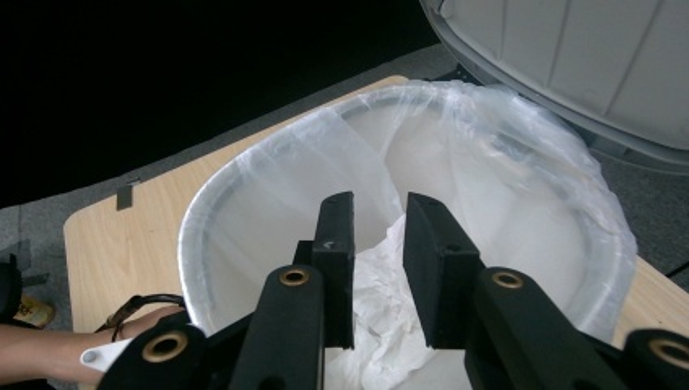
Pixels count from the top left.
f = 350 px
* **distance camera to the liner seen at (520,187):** 8 inches
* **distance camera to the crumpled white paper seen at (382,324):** 10 inches
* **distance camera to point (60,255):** 50 inches
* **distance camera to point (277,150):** 9 inches
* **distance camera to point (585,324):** 6 inches
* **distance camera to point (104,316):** 16 inches
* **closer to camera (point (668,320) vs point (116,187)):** Point (668,320)
